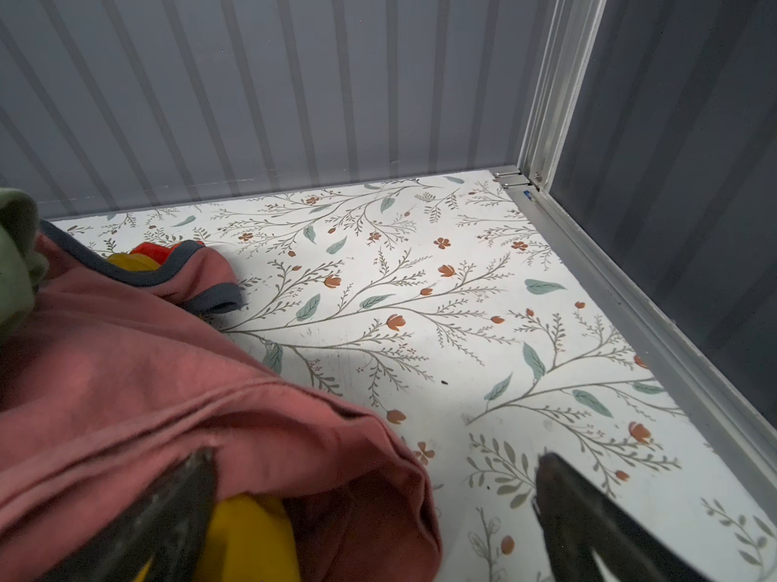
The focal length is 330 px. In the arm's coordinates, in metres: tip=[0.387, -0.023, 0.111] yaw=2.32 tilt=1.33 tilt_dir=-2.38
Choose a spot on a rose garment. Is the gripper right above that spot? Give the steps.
Rose garment: pixel (127, 377)
Going straight down, the gripper lands at: (379, 558)
Offset right in the image ~ -0.087 m
Offset up in the image ~ 0.030 m
Image right, in the arm's axes = (cos(yaw), sin(yaw)) = (cos(2.32), sin(2.32)) = (-0.681, 0.732)
Image up, in the arm's axes = (-sin(yaw), cos(yaw)) = (-0.732, -0.681)
Move = offset right * image right + offset up * image up = -0.087 * (-0.681, 0.732) + 0.030 * (-0.732, -0.681) = (0.037, -0.084) m
New position = tip + move = (0.387, -0.023) + (0.037, -0.084) = (0.424, -0.107) m
Distance to move = sqrt(0.037**2 + (-0.084)**2) = 0.092 m
Lined up (within 0.02 m)? 0.092 >= 0.02, so no
